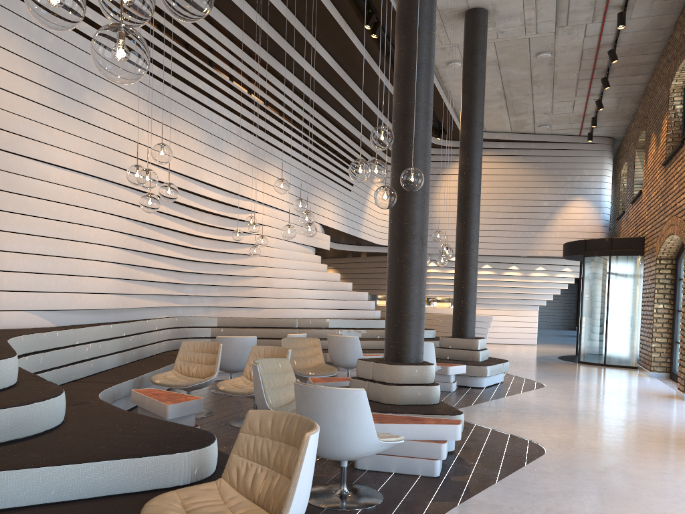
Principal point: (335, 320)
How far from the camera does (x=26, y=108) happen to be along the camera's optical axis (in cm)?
551

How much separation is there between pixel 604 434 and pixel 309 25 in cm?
777

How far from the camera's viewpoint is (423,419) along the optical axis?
182 inches

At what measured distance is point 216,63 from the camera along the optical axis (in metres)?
8.70

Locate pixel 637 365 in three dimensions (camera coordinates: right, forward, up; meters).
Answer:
(6.37, 12.44, -0.93)

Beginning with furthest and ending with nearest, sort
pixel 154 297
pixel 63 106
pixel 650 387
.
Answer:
pixel 650 387 → pixel 154 297 → pixel 63 106

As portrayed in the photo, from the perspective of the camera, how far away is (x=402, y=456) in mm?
4404

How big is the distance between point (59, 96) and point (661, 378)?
10687mm

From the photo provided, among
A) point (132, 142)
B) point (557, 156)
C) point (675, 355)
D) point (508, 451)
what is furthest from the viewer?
point (557, 156)

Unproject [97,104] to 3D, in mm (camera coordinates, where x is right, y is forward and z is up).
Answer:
(-2569, 6358, 2329)

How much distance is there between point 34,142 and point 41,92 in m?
0.50

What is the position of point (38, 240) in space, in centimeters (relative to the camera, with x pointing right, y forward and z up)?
(-287, 570, 77)

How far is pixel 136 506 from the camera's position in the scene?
2523 millimetres

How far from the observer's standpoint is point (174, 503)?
2542 millimetres

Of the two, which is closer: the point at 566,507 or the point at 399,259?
the point at 566,507

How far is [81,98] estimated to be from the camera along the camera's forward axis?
6150mm

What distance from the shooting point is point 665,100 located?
10.8 metres

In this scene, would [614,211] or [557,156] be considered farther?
[614,211]

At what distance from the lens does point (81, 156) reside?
20.2 feet

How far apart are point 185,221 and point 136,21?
6.86 meters

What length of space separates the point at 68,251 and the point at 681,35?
9.93 meters

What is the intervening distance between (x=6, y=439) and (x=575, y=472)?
12.8ft

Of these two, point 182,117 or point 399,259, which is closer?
point 399,259
